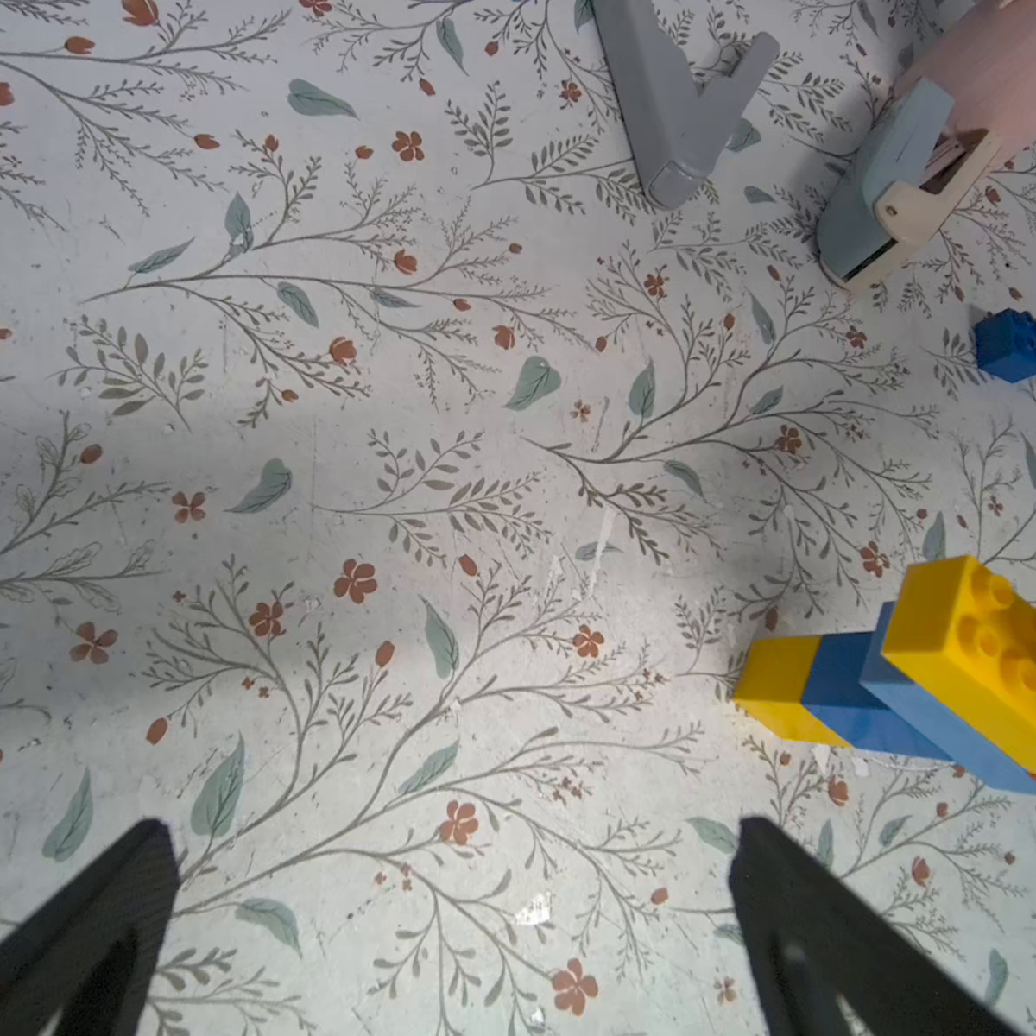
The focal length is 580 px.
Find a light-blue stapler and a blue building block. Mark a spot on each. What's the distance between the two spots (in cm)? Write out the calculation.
Light-blue stapler: at (912, 174), depth ≈ 33.6 cm
Blue building block: at (1011, 336), depth ≈ 36.0 cm
Gap in the image plane ≈ 11.4 cm
Depth gap = 36.0 − 33.6 = 2.4 cm
Distance = √(gap in the image plane² + depth gap²) = √(11.4² + 2.4²) = 11.6 cm
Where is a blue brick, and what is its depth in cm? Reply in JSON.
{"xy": [838, 699], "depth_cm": 22.3}
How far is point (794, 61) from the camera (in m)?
0.387
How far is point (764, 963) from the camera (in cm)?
8.6
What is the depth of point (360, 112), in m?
0.281
